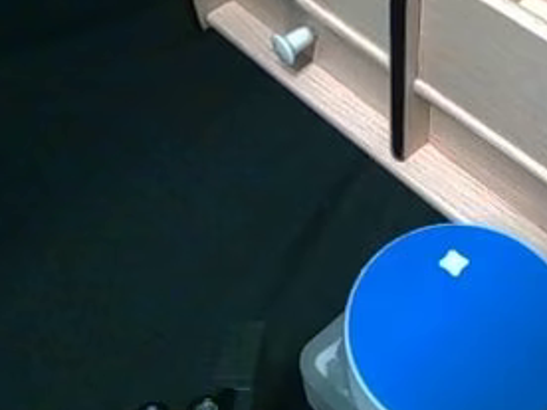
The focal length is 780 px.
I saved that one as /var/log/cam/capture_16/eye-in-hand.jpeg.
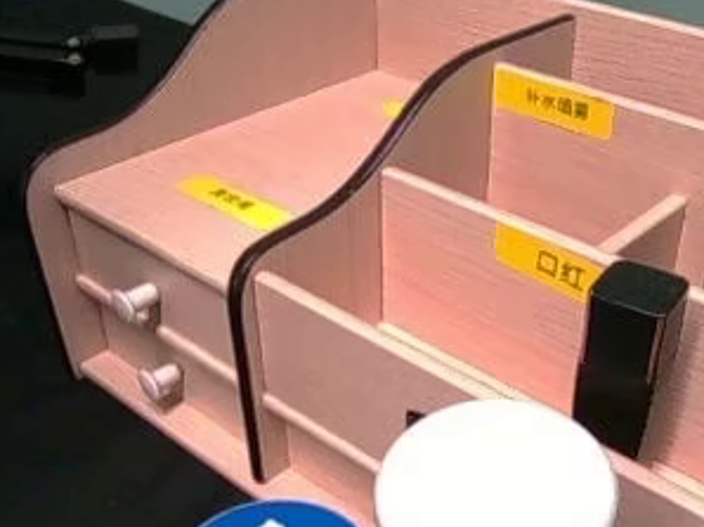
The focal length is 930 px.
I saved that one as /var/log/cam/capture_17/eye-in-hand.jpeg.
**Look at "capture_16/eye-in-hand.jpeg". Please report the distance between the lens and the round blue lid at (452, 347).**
It's 0.175 m away.

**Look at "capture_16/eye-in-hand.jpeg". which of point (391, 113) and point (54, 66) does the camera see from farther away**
It would be point (54, 66).

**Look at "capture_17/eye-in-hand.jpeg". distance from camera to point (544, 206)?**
I'd say 0.343 m.

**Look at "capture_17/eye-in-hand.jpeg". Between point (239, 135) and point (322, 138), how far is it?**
It's about 0.033 m.

